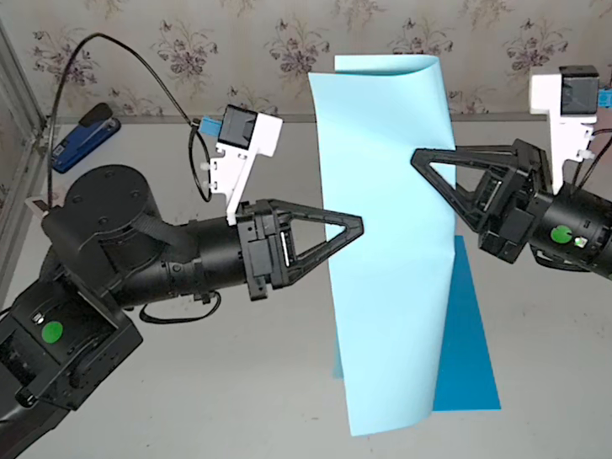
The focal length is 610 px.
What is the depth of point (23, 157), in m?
1.215
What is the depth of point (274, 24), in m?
1.119
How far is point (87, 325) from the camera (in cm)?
43.4
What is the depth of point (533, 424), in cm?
85.6
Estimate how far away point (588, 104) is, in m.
0.440
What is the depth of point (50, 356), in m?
0.421
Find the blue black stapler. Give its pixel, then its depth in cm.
(98, 125), 116.9 cm
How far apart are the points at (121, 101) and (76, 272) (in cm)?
85.1
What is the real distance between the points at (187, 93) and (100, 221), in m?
0.851
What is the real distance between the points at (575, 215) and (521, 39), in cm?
77.0
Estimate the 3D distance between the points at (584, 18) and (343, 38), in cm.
43.7
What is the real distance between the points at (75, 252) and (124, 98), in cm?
89.6
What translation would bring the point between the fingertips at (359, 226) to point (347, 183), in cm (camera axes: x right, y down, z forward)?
-1.1, -3.6, -0.7
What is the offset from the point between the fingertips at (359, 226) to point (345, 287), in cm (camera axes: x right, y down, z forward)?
-1.2, 5.0, -0.2
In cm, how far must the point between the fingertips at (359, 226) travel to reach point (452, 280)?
9.2
